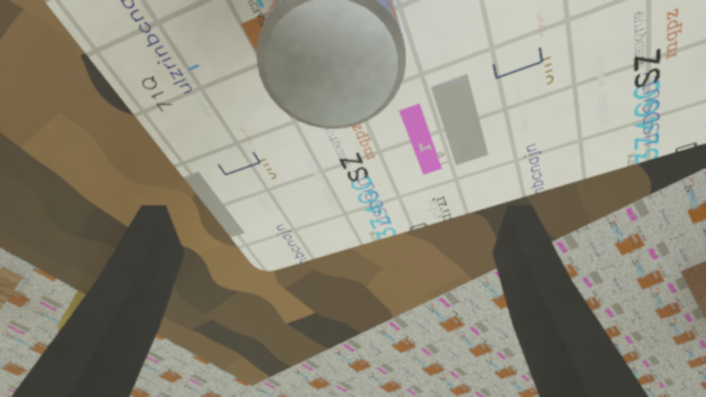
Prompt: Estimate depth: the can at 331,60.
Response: About 7.9 inches.

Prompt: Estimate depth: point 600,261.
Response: About 71.9 inches.

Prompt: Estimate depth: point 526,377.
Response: About 92.9 inches.

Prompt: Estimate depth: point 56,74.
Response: About 13.0 inches.

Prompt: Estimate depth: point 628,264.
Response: About 72.3 inches.

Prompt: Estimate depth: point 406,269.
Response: About 18.3 inches.

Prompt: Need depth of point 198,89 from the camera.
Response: About 13.4 inches.

